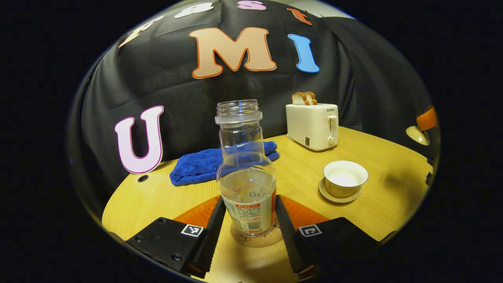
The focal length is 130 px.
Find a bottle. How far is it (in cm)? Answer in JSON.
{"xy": [245, 172], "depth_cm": 10.1}
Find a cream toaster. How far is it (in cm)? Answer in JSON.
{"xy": [311, 119], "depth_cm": 34.3}
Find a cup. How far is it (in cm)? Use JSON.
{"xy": [346, 175], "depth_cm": 18.5}
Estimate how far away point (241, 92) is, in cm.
45.6
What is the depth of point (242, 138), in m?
0.096
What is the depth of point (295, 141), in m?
0.483
